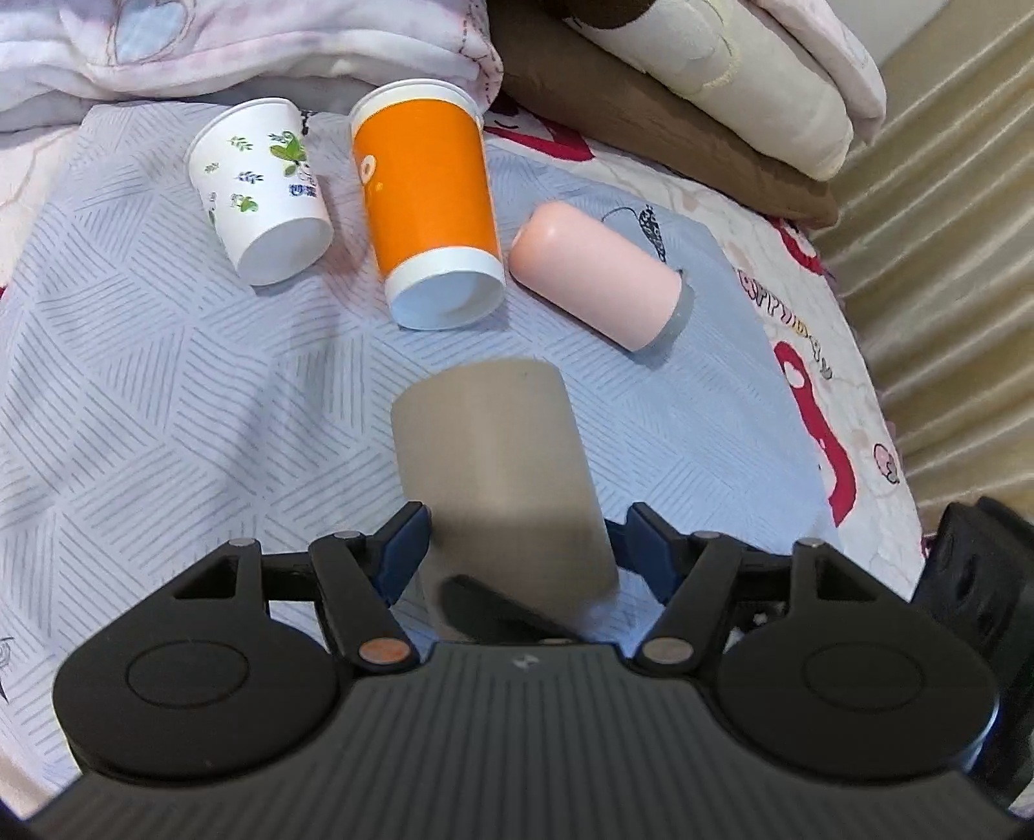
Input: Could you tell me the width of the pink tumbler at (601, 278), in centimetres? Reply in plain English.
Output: The pink tumbler at (601, 278) is approximately 6.1cm in width.
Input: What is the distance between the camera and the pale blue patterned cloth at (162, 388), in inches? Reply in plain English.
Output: The depth of the pale blue patterned cloth at (162, 388) is 6.8in.
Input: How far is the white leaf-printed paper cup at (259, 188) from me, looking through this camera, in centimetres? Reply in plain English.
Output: From the lens, the white leaf-printed paper cup at (259, 188) is about 18.1cm away.
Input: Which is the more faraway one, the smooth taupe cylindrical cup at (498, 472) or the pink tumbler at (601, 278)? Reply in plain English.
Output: Of the smooth taupe cylindrical cup at (498, 472) and the pink tumbler at (601, 278), the more distant from the viewpoint is the pink tumbler.
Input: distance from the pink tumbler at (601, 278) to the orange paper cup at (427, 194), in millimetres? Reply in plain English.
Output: The direct distance between the pink tumbler at (601, 278) and the orange paper cup at (427, 194) works out to 116mm.
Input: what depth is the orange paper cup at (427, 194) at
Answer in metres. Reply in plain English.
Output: From where the picture was taken, the orange paper cup at (427, 194) is about 0.223m away.
